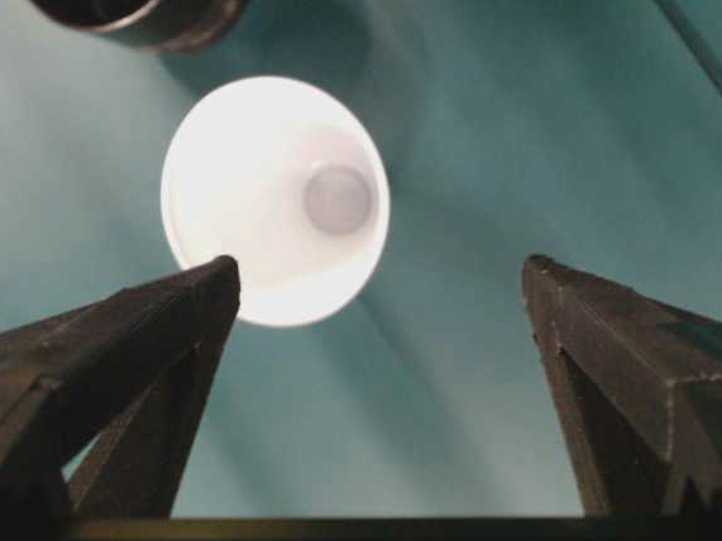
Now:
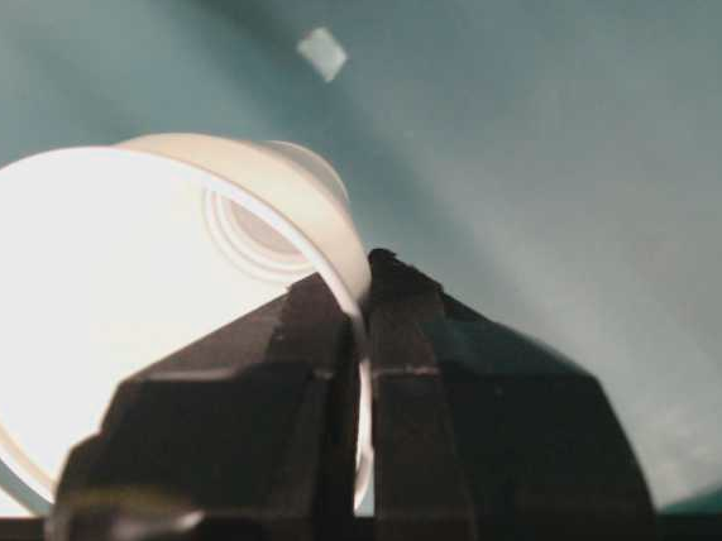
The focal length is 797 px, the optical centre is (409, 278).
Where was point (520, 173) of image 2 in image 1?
[460, 280]
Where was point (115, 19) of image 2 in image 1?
[117, 106]
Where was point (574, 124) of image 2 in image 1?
[514, 234]
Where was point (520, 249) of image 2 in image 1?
[455, 361]
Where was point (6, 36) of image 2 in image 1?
[21, 115]
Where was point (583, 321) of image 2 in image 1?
[516, 448]
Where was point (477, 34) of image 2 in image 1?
[430, 143]
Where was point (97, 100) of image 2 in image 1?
[83, 177]
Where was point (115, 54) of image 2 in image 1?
[109, 137]
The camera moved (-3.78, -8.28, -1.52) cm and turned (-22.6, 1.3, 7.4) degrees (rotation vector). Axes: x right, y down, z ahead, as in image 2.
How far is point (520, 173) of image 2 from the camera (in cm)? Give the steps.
Same point in image 1: (460, 280)
Lens distortion: small
Corrected for the turn = (460, 280) rotated by (22.6, -1.3, -7.4) degrees = (423, -57)
Parallax in y = -57 - 173 = -230 px
Pixels from centre = -57 - 278 = -335 px
Depth = (focal length · move down - pixels from centre · move ahead) / parallax = (797 · (-8.28) - (-335) · (-1.52)) / (-230) = (-6599.16 - 509.2) / (-230) = -7108.36 / (-230) = 30.9 cm
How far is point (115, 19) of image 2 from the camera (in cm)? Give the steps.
Same point in image 1: (117, 106)
Lens distortion: small
Corrected for the turn = (117, 106) rotated by (22.6, -1.3, -7.4) degrees = (-5, -226)
Parallax in y = -226 - 19 = -245 px
Pixels from centre = -226 - 278 = -504 px
Depth = (focal length · move down - pixels from centre · move ahead) / parallax = (797 · (-8.28) - (-504) · (-1.52)) / (-245) = (-6599.16 - 766.08) / (-245) = -7365.24 / (-245) = 30.1 cm
